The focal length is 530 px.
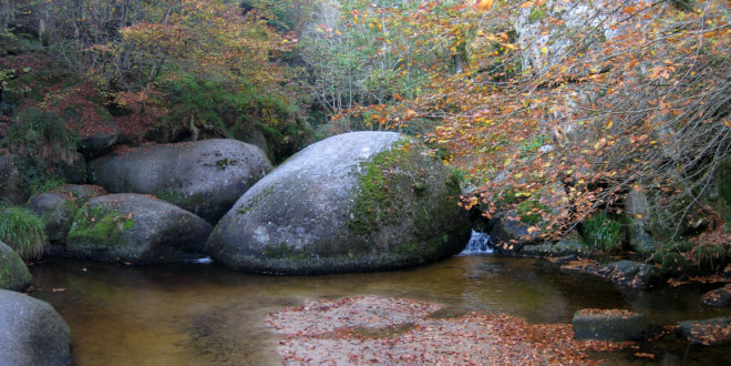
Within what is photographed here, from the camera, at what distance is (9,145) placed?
11.5 metres

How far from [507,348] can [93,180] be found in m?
10.8

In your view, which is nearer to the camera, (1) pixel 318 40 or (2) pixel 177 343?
(2) pixel 177 343

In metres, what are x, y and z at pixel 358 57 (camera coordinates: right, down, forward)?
(-0.26, -4.47, 18.86)

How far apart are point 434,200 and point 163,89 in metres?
8.16

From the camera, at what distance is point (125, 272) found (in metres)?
9.48

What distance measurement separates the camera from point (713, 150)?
24.0ft

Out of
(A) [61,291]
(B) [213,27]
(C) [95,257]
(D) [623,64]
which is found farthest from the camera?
(B) [213,27]

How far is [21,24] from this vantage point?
12.6 m

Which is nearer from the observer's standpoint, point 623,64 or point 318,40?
point 623,64

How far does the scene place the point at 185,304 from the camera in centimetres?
765

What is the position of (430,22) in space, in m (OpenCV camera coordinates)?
(0.70, -1.72, 5.70)

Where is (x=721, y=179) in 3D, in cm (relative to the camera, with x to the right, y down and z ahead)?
(601, -7, 894)

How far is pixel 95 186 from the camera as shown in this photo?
1216 cm

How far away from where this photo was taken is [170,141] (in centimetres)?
1384

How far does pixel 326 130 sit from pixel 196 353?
537 inches

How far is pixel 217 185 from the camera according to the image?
11.9 m

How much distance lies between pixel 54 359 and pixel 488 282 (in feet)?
20.4

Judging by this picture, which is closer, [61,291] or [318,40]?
[61,291]

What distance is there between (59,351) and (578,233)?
31.2 ft

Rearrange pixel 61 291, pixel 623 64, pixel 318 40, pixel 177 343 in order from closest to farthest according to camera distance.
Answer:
pixel 623 64 → pixel 177 343 → pixel 61 291 → pixel 318 40

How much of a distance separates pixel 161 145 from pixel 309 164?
4455 mm

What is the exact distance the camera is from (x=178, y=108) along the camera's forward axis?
13945 millimetres
